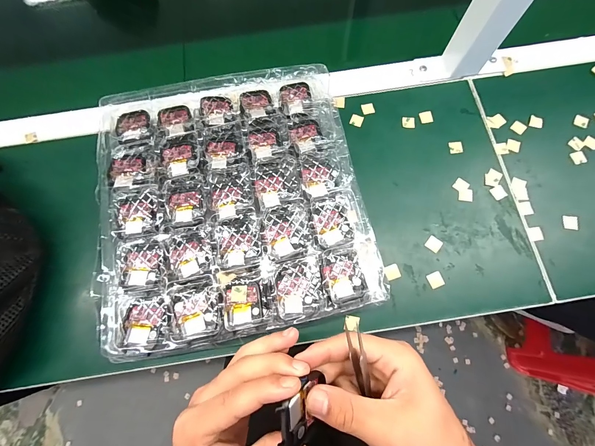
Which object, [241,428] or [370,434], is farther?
[241,428]

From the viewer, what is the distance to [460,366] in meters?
0.940

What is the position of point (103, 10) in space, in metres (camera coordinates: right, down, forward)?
(-0.609, -0.667, 0.871)

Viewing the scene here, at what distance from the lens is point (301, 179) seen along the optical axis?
0.955 feet

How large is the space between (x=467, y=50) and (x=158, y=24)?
1.063 m

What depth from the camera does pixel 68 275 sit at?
0.334 m

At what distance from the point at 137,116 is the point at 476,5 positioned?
16.08 inches

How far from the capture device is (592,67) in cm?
37.3

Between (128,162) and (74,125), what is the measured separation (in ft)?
0.546

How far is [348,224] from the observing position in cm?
28.0

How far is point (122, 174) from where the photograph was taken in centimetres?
30.2

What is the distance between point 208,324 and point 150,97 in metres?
0.266

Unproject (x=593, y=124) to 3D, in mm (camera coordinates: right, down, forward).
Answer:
(378, -125, 354)

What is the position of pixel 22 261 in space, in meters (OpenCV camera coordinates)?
(-0.293, 0.041, 0.296)

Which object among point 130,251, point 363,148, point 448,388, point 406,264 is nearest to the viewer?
point 130,251

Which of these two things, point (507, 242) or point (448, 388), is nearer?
point (507, 242)

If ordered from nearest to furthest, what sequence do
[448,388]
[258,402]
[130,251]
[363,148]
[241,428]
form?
[258,402] < [241,428] < [130,251] < [363,148] < [448,388]

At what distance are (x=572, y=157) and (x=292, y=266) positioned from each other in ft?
1.227

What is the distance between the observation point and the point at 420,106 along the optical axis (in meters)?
0.370

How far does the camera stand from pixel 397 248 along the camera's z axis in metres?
0.321

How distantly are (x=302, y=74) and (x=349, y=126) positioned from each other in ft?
0.283

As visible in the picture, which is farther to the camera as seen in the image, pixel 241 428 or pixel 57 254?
pixel 57 254

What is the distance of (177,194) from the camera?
298 mm
